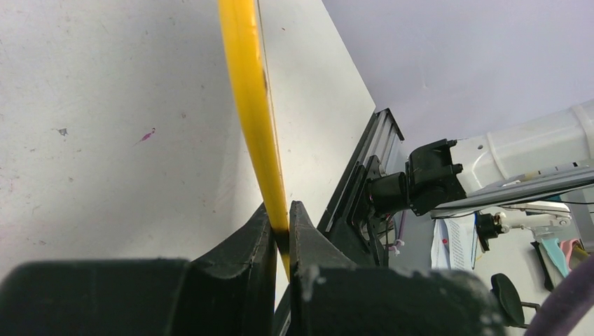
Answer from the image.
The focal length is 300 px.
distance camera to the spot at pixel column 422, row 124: 72.2 centimeters.
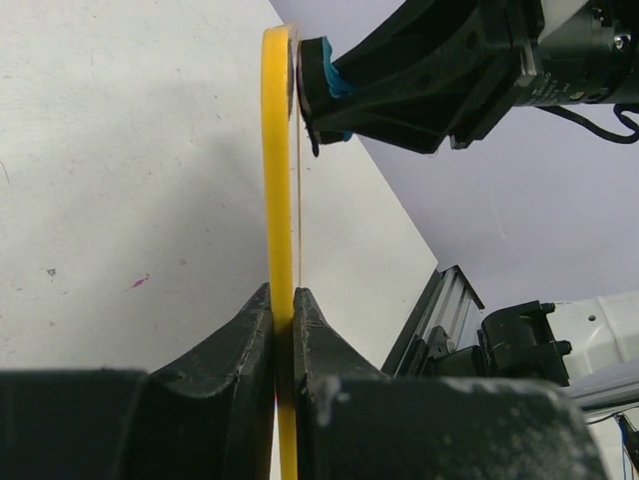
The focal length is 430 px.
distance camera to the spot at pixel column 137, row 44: 40.0 centimeters.
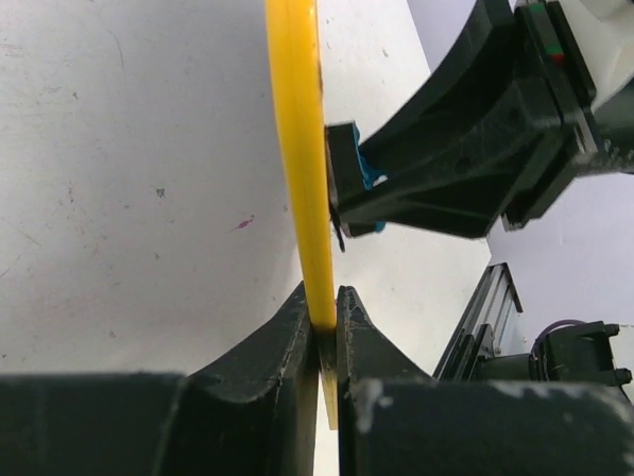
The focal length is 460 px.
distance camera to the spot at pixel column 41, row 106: 18.3 centimeters.
